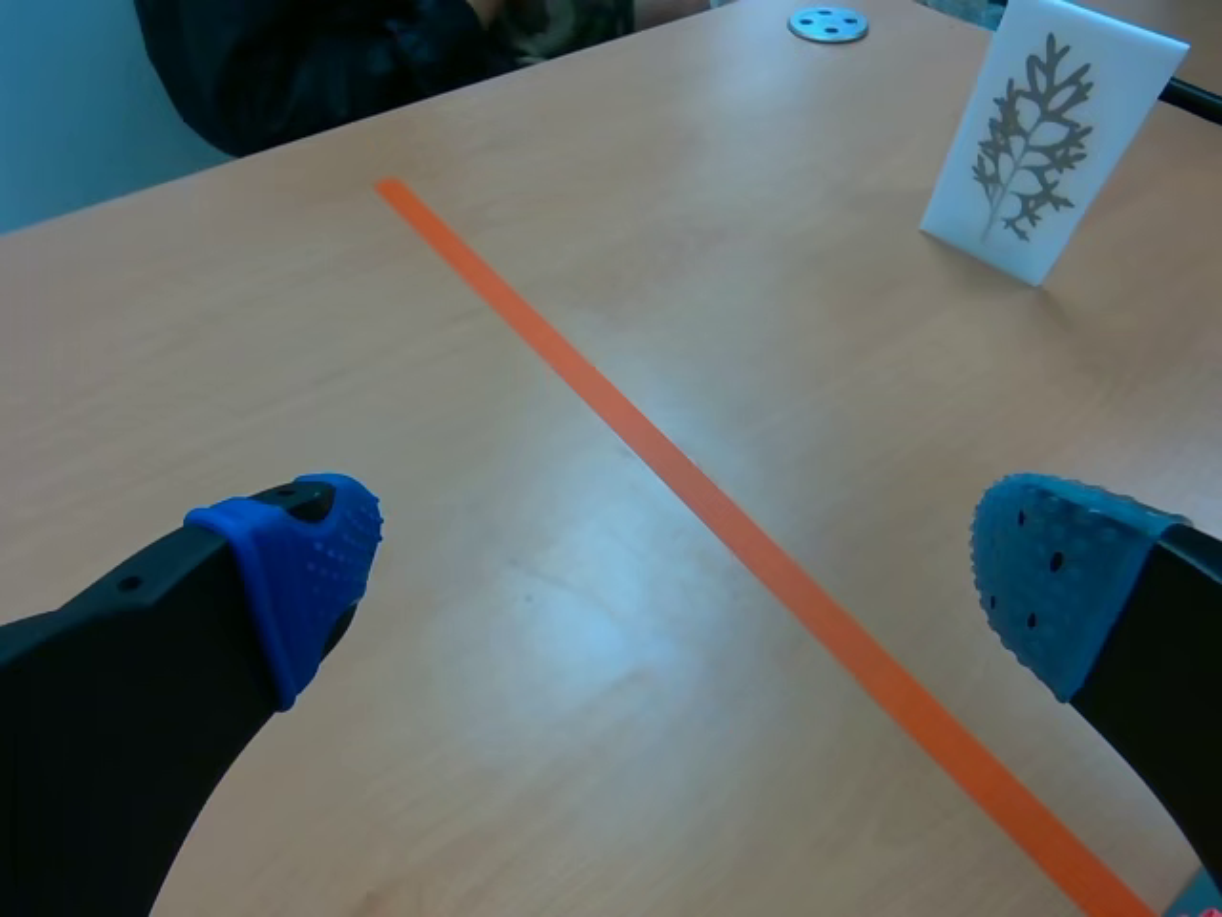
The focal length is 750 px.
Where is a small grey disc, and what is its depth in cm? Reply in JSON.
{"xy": [804, 27], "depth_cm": 68.5}
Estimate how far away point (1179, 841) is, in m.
0.275
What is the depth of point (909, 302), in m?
0.457
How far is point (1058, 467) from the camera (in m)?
0.382
